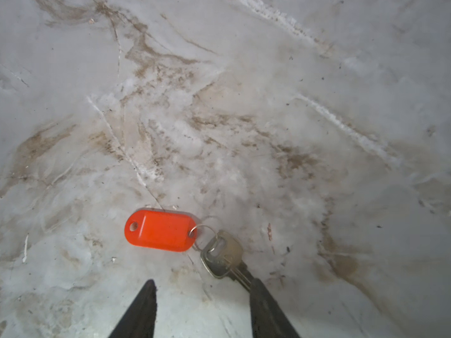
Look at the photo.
Direction to move the gripper sideways, toward the small red-orange oblong plastic tag: left.
On the horizontal axis of the image, the key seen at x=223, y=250 is positioned relative to the gripper on the right.
